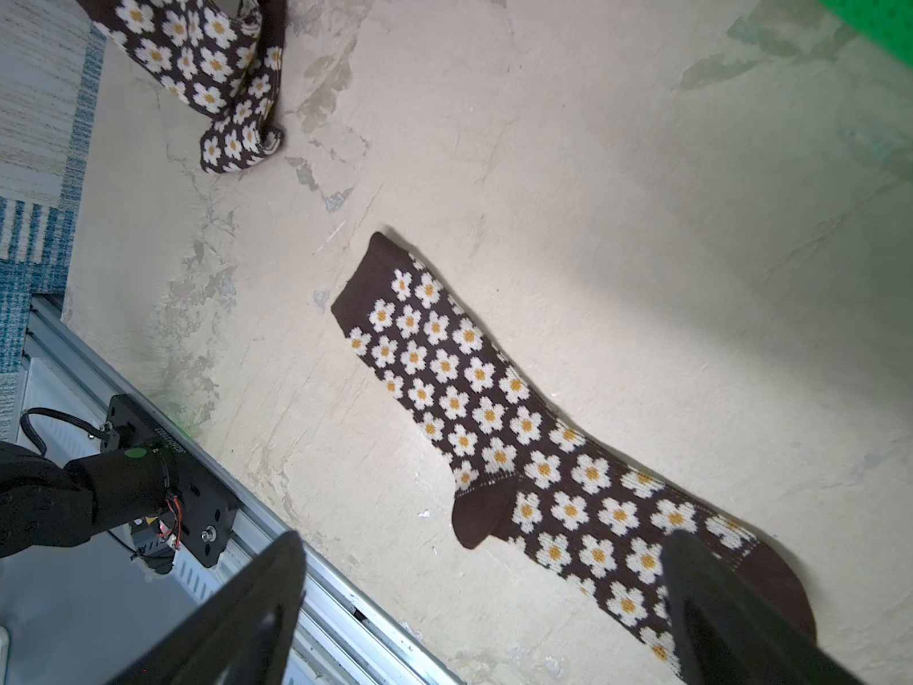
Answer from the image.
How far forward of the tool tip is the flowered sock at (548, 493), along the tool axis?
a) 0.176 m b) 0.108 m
b
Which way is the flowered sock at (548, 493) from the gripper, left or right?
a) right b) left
a
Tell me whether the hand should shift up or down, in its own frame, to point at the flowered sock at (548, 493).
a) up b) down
b
